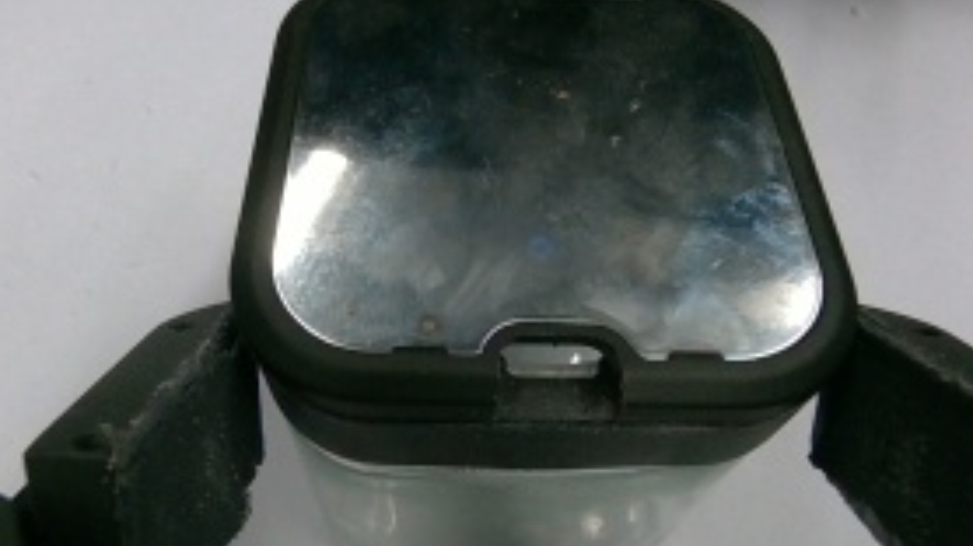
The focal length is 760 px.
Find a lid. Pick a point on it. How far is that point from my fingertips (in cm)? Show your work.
Where the fingertips would meet: at (541, 341), depth ≈ 11.2 cm
Lid: at (537, 180), depth ≈ 8.1 cm
Forward = object depth - fingertip depth = 8.1 - 11.2 = -3.1 cm
Right of the fingertips ≈ -0.3 cm
Down from the fingertips ≈ -1.9 cm
Straight-line distance = √(forward² + right² + down²) = √((-3.1)² + (-0.3)² + (-1.9)²) = 3.6 cm
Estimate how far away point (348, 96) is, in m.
0.085
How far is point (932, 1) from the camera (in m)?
0.264
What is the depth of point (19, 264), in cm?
18.7
